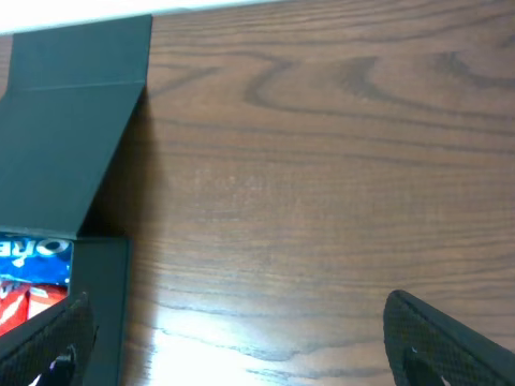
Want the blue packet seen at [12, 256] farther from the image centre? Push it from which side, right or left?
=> Right
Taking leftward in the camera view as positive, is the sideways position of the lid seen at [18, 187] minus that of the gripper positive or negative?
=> Positive
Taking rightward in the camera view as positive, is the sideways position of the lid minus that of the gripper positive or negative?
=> Negative
